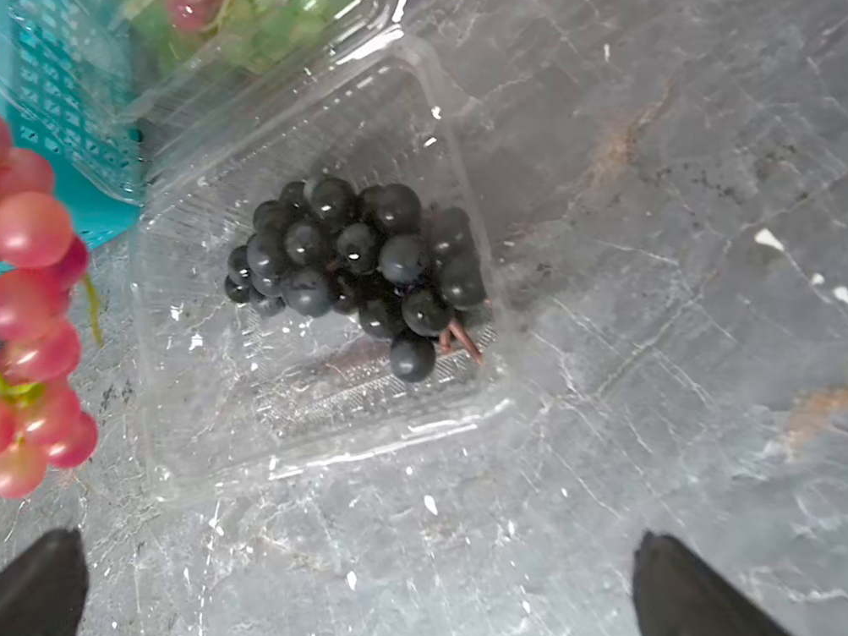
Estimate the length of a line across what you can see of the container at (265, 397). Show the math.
Actual size ≈ 17.0 cm
Edge pixels: (254, 130), (343, 460)
Size in pixels = √((343 - 254)² + (460 - 130)²) = 342 px
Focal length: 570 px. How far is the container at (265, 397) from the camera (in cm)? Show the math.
Depth = focal length × actual size / size in pixels = 570 × 17.0 / 342 = 28.3 cm
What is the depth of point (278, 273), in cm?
23.6
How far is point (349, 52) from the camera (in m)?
0.294
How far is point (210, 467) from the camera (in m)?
0.300
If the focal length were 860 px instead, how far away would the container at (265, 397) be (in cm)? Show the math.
Depth = focal length × actual size / size in pixels = 860 × 17.0 / 342 = 42.7 cm
